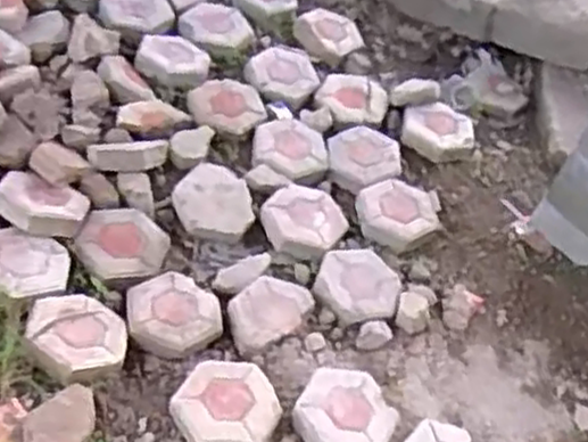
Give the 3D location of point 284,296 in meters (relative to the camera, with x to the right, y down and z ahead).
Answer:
(-0.020, 0.168, 1.882)

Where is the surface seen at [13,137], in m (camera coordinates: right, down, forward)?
(-0.644, -0.192, 1.943)

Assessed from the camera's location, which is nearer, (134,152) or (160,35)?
(134,152)

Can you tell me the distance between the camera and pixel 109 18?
227.4 centimetres

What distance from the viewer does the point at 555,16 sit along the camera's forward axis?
7.910ft

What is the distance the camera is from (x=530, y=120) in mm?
2459

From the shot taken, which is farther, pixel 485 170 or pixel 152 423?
pixel 485 170

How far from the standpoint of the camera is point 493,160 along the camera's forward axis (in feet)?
7.649

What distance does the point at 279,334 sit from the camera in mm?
1810

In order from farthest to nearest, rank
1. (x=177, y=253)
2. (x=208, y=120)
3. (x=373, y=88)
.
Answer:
(x=373, y=88) → (x=208, y=120) → (x=177, y=253)

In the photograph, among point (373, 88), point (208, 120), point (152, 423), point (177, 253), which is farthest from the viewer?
point (373, 88)

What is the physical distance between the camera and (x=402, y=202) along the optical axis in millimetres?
2164

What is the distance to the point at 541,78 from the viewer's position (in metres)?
2.493

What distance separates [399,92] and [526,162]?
1.325ft

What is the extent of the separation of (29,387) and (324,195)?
0.869 metres

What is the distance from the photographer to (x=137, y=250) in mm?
1875

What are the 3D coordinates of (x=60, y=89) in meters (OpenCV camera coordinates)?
(-0.573, -0.323, 2.080)

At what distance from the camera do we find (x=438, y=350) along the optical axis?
6.291ft

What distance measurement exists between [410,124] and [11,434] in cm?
130.8

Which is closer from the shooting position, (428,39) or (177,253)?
(177,253)

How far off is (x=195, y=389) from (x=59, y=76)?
901 millimetres

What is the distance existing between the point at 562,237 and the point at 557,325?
250mm

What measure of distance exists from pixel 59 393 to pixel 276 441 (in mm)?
423
